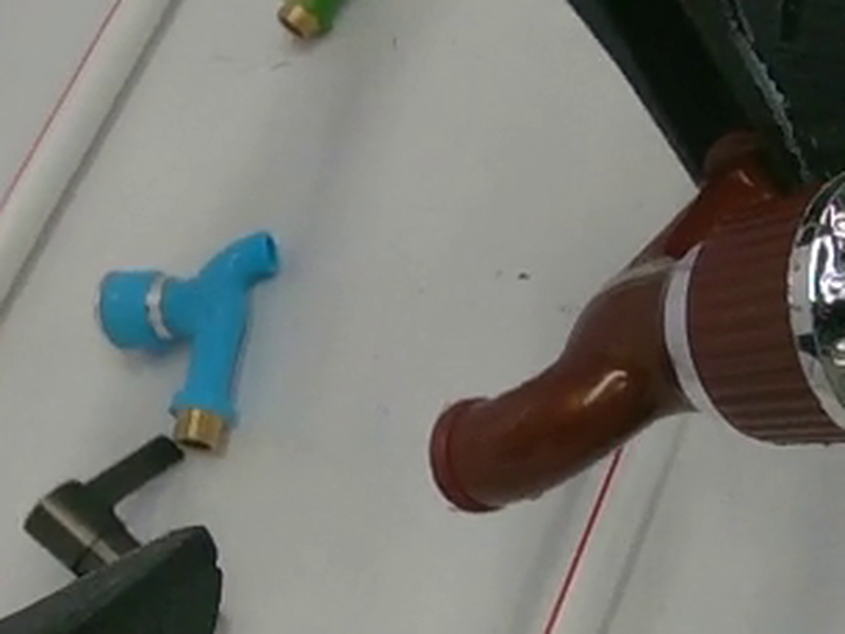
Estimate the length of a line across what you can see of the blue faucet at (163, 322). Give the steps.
Real size ~ 7.3 cm
Endpoints: (98, 304), (244, 345)
Size in pixels = sqrt((244 - 98)**2 + (345 - 304)**2) = 152 px
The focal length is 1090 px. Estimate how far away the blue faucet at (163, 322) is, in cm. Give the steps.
Distance = focal length * real size / size in pixels = 1090 * 7.3 / 152 = 52.3 cm
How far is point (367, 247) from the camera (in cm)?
51.3
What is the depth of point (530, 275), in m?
0.477
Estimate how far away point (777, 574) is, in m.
0.395
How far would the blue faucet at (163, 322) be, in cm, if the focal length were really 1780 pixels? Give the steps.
Distance = focal length * real size / size in pixels = 1780 * 7.3 / 152 = 85.5 cm
